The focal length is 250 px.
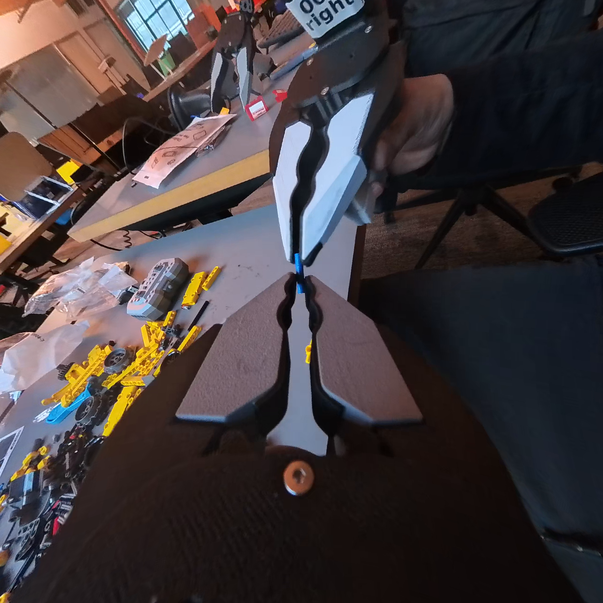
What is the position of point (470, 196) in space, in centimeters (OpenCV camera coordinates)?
(54.4, -33.8, 81.3)

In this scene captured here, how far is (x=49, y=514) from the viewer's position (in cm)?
25.8

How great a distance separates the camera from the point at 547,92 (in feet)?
0.643

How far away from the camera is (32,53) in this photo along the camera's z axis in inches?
164.65

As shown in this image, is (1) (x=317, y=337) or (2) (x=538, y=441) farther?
(2) (x=538, y=441)

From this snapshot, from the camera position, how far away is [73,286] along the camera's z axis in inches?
19.74

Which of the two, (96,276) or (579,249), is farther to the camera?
(96,276)

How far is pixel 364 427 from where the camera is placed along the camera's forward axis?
0.208 ft

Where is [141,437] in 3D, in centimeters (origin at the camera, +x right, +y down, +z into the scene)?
(-3.8, 3.2, 6.0)

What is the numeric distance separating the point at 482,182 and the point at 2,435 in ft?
3.994

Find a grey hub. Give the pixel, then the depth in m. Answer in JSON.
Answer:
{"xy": [160, 289], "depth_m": 0.371}

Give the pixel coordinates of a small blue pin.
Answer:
[298, 270]

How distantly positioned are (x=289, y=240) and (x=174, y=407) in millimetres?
109

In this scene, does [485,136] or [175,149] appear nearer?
[485,136]

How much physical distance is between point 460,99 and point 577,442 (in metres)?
0.277

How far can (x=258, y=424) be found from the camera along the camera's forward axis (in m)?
0.070

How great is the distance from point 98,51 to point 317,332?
7.499 meters

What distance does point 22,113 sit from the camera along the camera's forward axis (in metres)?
4.264

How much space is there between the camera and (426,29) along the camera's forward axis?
0.529m

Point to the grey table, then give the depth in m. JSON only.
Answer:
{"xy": [248, 248], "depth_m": 0.382}
